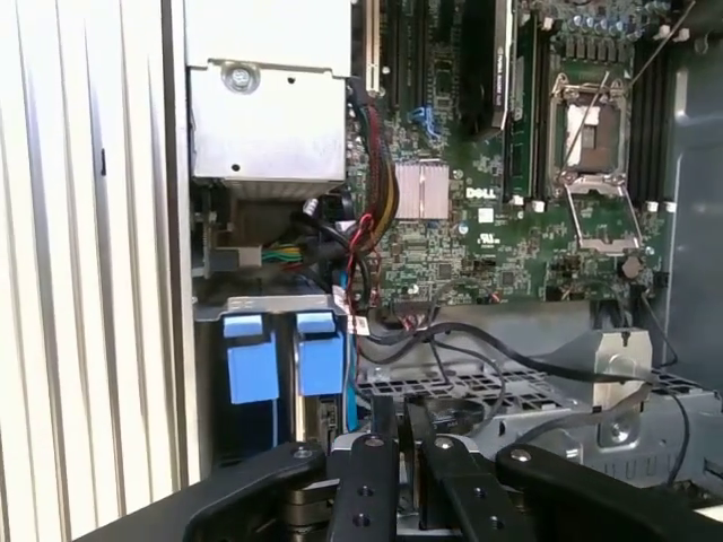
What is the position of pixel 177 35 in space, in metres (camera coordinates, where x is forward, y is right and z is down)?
(0.165, -0.068, -0.090)

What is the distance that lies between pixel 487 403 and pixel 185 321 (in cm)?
22.5

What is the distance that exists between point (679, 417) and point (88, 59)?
502 mm

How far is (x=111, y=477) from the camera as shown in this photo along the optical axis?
0.333 m

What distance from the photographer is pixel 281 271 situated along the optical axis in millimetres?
273

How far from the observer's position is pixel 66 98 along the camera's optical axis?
306 millimetres

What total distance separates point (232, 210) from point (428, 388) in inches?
8.26

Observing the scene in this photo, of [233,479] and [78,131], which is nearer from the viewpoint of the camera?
[233,479]

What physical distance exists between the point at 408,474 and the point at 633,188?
376mm

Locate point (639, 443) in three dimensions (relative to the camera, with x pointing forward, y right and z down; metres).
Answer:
(0.327, 0.207, 0.123)

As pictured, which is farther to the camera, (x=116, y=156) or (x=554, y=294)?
(x=554, y=294)

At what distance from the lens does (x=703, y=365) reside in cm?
39.0

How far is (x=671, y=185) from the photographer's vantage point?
40.3cm

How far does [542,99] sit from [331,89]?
247 millimetres

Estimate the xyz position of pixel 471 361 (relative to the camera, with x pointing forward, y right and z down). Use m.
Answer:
(0.390, 0.097, 0.074)

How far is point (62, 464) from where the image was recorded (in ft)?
1.063

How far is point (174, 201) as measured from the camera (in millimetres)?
174

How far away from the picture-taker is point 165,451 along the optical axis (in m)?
0.341

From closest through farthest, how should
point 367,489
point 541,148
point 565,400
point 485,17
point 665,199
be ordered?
point 367,489, point 485,17, point 565,400, point 541,148, point 665,199

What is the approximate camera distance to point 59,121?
30.6cm

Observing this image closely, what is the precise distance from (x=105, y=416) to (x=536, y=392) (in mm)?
322

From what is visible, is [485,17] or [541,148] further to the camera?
[541,148]

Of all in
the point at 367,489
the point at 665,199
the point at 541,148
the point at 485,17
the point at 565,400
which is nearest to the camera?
the point at 367,489
